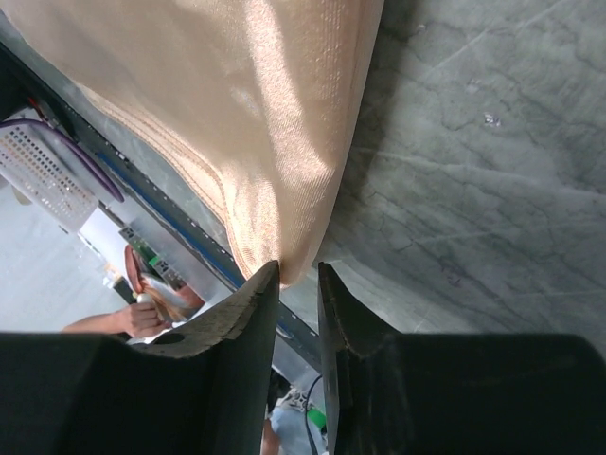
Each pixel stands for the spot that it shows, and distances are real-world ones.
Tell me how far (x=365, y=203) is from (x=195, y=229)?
0.251 meters

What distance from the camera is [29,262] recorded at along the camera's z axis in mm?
2596

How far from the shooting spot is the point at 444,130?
0.265 feet

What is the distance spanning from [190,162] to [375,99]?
0.140 m

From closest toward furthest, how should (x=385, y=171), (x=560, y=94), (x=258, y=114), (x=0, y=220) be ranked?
1. (x=560, y=94)
2. (x=385, y=171)
3. (x=258, y=114)
4. (x=0, y=220)

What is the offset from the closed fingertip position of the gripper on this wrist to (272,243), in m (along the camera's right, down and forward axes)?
(-0.012, -0.011, 0.016)

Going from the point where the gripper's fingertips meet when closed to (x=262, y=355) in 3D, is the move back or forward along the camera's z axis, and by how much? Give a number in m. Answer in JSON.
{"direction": "back", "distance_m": 0.030}

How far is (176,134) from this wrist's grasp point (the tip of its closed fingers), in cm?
10.0

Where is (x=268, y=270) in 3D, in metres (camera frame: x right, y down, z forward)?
(-0.015, 0.016, 0.134)

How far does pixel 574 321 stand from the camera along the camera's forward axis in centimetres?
9.3

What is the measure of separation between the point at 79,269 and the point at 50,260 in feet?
0.724

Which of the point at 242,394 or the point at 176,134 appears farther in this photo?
the point at 176,134

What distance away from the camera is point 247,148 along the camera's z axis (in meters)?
0.147

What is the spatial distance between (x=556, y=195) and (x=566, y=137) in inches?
0.53

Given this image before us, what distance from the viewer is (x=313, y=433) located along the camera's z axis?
89.9 cm

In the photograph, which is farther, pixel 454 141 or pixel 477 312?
pixel 477 312

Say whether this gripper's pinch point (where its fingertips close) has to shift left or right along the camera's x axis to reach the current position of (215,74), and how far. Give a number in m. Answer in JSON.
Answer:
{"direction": "left", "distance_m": 0.027}

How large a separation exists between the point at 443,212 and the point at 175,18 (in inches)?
4.07

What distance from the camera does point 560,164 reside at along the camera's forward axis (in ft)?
0.225

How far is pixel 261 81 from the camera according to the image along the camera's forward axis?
11.0cm

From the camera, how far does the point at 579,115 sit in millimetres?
60

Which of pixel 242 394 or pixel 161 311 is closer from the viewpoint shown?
pixel 242 394

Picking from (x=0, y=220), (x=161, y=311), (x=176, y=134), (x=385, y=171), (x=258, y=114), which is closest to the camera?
(x=385, y=171)

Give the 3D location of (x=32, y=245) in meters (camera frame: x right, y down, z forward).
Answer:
(-1.980, 0.146, 2.624)

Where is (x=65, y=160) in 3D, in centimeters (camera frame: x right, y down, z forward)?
(-58.6, -15.5, 88.3)

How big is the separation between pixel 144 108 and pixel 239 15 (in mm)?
123

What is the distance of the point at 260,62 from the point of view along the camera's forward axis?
0.340 feet
